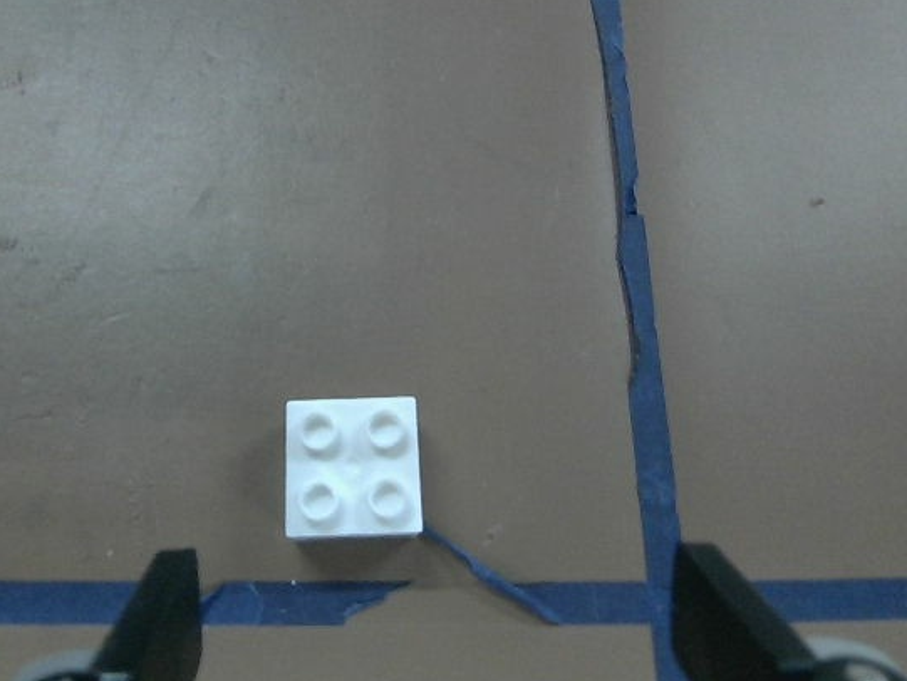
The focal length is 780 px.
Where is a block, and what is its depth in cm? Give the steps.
Position in the image: (349, 448)
Edge pixels: (349, 400), (354, 535)
Span in the image = sqrt((354 - 349)^2 + (535 - 400)^2) = 135 px
Real span ≈ 3.1 cm
Distance from the camera = focal length * real span / span in the image = 780 * 3.1 / 135 = 17.9 cm
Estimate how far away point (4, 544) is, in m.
0.19
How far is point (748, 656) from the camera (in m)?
0.12
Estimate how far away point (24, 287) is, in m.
0.21
